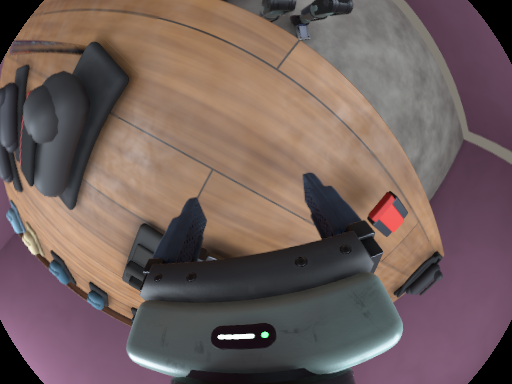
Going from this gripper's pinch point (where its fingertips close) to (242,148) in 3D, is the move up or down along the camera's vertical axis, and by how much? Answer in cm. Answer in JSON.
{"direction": "up", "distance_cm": 5.7}

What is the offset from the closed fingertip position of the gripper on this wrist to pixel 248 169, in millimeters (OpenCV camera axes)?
(-5, -34, 56)

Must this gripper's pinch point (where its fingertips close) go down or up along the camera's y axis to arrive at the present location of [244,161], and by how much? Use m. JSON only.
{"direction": "up", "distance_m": 0.043}

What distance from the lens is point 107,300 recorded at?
1.381 feet

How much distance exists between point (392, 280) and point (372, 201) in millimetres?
442

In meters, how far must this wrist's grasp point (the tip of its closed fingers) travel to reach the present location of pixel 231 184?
0.071

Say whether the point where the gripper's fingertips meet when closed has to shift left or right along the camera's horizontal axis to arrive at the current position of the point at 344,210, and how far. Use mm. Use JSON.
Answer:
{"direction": "right", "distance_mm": 54}

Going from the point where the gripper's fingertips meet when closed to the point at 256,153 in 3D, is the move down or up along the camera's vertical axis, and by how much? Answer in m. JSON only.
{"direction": "up", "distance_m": 0.052}

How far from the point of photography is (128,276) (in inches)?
11.05

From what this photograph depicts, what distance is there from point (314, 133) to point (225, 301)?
7.62 inches

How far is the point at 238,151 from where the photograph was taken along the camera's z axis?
0.198 m

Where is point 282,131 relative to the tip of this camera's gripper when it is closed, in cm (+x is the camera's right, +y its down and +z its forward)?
(3.4, -7.6, 3.5)

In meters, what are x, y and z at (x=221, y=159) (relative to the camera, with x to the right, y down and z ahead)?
(-0.041, -0.039, 0.201)

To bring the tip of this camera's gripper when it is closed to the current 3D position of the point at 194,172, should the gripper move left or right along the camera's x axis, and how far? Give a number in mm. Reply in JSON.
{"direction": "left", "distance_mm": 74}

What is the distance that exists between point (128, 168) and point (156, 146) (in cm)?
6.2

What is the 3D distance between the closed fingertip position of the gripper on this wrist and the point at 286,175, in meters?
0.079

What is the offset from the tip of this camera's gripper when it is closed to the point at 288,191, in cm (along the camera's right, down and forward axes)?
(4.7, -0.7, 7.2)

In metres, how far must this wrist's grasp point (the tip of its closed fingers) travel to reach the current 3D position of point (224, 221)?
0.107

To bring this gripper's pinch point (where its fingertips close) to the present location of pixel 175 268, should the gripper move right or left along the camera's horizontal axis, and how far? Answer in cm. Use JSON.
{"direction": "left", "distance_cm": 3.2}

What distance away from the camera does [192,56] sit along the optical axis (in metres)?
0.140
